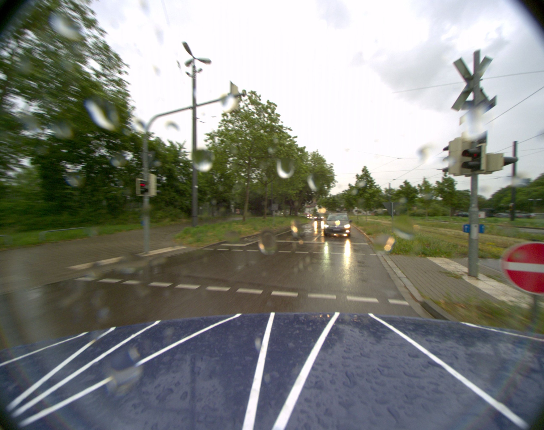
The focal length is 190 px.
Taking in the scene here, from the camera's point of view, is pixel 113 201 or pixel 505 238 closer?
pixel 505 238

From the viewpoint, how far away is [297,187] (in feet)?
130

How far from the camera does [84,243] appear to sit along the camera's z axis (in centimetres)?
954

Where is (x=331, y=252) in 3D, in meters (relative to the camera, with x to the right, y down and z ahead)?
(2.54, 1.53, 8.28)

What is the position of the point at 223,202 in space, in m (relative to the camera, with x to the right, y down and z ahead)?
(-7.97, -2.28, 30.71)

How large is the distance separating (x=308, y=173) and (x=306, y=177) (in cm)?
113

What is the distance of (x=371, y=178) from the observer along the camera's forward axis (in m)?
21.2

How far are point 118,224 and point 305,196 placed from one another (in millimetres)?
36805

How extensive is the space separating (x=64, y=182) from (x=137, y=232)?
24.8 ft

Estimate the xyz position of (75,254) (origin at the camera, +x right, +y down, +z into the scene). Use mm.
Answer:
(-7700, 1460, 7446)

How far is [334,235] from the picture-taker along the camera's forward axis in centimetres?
1328

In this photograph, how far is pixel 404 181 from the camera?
33.9m

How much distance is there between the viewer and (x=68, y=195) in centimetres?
1606

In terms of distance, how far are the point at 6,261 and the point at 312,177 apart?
40021 mm

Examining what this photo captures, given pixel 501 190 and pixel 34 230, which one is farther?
pixel 501 190

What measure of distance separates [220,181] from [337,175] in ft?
64.4

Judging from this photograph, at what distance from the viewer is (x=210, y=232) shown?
12.8m

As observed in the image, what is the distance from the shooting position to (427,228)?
1983 cm

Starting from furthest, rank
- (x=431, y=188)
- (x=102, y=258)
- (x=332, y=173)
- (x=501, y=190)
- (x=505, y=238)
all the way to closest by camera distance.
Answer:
(x=501, y=190) > (x=332, y=173) > (x=431, y=188) > (x=505, y=238) > (x=102, y=258)

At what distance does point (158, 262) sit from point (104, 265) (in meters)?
1.53

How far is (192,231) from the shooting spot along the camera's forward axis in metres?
11.4

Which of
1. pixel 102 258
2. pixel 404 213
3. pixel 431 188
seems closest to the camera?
pixel 102 258

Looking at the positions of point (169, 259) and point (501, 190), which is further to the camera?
point (501, 190)
